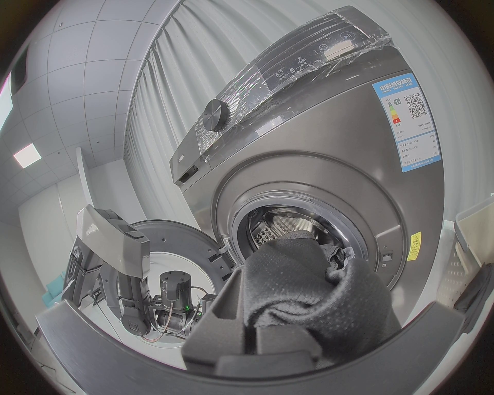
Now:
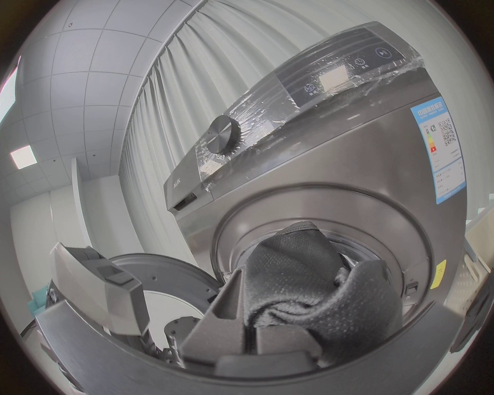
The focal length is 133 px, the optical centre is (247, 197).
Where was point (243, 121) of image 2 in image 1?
[231, 103]
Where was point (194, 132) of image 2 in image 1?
[194, 109]
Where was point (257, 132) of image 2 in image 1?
[241, 112]
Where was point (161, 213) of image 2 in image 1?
[166, 188]
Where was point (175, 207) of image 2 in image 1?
[180, 180]
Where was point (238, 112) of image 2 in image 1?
[227, 95]
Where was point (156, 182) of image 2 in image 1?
[161, 161]
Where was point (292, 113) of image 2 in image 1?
[266, 95]
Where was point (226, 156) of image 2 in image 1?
[219, 133]
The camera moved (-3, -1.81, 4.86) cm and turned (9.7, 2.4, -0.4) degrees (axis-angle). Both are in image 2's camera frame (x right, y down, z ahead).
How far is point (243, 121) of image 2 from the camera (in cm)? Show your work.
Same point in image 1: (231, 103)
Lens distortion: too large to triangulate
Estimated depth ≈ 17.2 cm
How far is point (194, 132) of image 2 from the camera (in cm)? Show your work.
Same point in image 1: (194, 109)
Lens distortion: too large to triangulate
Estimated depth ≈ 94.1 cm
